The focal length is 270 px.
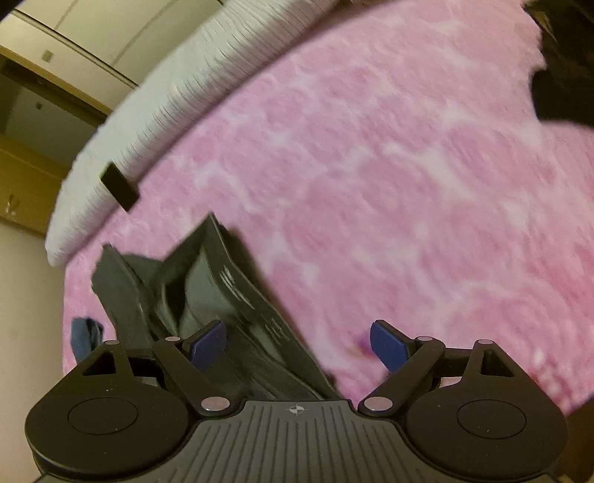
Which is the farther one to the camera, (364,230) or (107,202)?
(107,202)

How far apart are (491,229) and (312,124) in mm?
321

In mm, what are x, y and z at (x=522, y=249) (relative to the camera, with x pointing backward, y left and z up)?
(-233, -261, 9)

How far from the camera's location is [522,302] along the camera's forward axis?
0.225 metres

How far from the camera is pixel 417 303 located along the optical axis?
11.22 inches

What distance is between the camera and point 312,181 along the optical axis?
39.6cm

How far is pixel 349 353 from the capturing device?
0.304 meters

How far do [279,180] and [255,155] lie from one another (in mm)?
93

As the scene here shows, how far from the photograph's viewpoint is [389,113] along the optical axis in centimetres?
35.8

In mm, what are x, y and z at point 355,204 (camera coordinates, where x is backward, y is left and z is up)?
(-351, -84, 69)

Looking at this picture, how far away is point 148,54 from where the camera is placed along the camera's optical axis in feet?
4.613

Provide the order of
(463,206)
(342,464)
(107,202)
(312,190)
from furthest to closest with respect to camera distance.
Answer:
(107,202) → (312,190) → (463,206) → (342,464)

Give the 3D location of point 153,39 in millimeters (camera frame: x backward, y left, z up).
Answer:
(-1316, 961, 1519)

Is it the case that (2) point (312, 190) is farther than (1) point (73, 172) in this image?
No

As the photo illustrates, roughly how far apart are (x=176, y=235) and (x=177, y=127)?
0.984 ft

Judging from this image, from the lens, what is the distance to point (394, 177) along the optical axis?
33.2 cm

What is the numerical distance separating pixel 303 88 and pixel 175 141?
0.386m

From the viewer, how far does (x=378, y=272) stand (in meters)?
0.313

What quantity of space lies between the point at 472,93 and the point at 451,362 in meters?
0.415

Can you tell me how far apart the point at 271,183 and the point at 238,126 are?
0.202m

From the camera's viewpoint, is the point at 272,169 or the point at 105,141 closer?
the point at 272,169

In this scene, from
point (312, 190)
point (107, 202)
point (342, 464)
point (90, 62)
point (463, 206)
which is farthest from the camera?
point (90, 62)

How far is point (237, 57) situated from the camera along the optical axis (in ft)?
1.671
